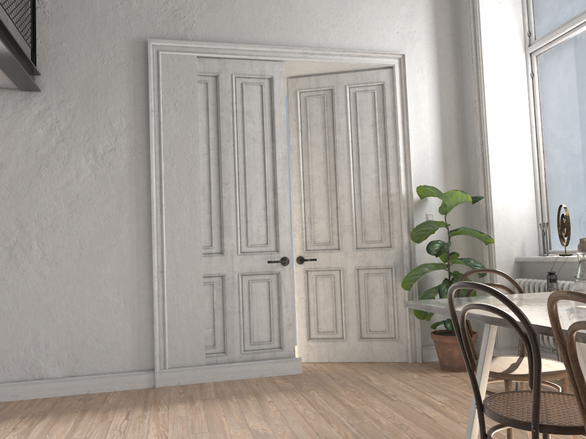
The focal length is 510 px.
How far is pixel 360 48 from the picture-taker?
4816 mm

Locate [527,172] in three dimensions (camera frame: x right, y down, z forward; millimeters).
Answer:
(2181, -479, 4713)

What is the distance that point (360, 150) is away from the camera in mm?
4914

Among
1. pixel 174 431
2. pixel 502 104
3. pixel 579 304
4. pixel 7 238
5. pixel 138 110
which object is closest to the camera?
pixel 579 304

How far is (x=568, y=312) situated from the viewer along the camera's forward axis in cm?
189

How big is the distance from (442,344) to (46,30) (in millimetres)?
4213

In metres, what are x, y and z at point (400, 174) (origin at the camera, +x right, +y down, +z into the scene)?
(1.02, -0.47, 4.81)

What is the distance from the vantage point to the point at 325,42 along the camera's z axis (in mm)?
4736

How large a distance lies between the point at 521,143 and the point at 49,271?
4280 mm

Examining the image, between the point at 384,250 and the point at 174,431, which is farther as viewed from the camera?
the point at 384,250

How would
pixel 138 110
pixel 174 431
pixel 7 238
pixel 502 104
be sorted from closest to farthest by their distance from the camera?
1. pixel 174 431
2. pixel 7 238
3. pixel 138 110
4. pixel 502 104

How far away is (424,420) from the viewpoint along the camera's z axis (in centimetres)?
309

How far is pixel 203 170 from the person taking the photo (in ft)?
14.6

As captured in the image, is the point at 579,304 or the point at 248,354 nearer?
the point at 579,304

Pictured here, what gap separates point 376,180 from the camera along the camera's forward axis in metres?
4.88

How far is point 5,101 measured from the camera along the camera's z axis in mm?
4078

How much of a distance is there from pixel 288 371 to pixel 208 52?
9.45ft

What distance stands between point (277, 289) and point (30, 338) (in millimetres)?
2024

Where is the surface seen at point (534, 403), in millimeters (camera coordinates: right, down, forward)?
(780, 579, 1637)

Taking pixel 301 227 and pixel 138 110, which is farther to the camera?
pixel 301 227

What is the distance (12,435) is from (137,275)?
1.47 metres

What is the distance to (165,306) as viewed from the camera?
4233 millimetres

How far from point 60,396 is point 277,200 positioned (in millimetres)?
2371
